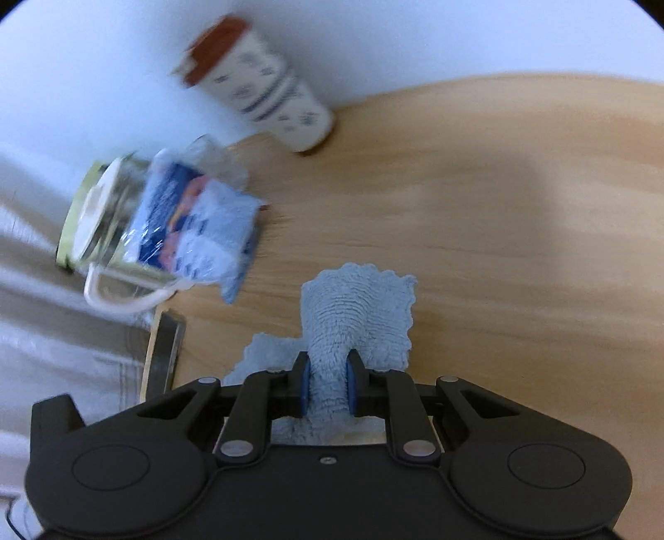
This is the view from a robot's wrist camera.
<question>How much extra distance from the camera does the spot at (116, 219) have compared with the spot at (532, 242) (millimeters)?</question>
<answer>~114 mm</answer>
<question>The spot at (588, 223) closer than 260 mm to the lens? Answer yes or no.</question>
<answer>yes</answer>
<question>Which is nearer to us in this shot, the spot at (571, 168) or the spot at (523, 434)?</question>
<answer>the spot at (523, 434)</answer>
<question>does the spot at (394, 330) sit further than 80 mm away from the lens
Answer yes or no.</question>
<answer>yes</answer>
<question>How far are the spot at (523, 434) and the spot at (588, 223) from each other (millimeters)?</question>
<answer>~184 mm</answer>
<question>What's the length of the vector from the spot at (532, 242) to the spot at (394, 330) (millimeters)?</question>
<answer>~124 mm</answer>
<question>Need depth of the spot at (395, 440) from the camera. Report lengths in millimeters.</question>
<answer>~59 mm</answer>
